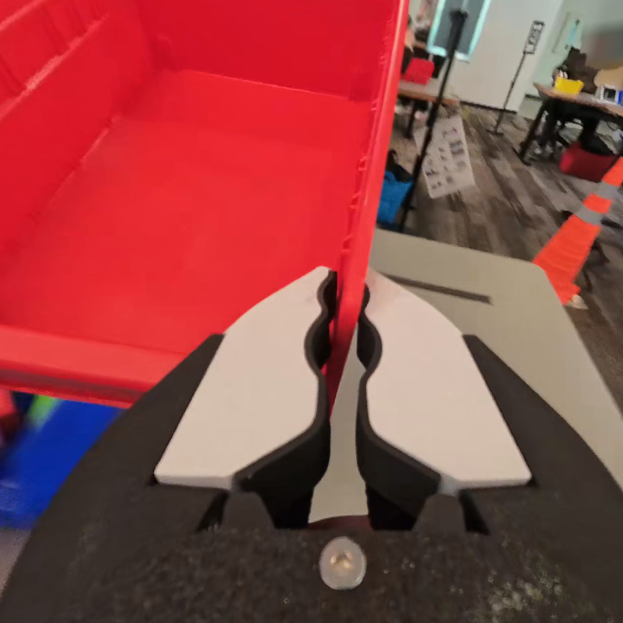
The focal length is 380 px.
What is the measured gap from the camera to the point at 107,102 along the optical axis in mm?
279

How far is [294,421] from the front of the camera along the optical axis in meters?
0.074

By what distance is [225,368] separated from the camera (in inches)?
3.41

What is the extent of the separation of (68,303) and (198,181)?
0.356ft

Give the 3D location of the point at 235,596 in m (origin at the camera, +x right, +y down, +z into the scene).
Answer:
(-0.009, 0.034, 0.048)

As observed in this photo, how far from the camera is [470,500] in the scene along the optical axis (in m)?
0.060

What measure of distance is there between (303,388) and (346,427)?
13.09 inches

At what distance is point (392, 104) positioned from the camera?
0.517ft

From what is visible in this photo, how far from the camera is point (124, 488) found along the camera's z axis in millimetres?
66

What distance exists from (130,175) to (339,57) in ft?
0.578

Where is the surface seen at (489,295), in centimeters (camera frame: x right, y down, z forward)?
(30.2, -3.0, 61.2)

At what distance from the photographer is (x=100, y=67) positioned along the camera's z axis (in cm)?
26.8

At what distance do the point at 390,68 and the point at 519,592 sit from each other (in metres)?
0.191

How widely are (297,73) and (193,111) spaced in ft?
0.285

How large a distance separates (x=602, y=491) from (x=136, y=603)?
69 mm

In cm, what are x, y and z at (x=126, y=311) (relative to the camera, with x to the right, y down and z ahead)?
(-9.8, -0.1, 21.5)

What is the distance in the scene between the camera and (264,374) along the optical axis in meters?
0.085

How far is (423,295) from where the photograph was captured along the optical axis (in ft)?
1.937
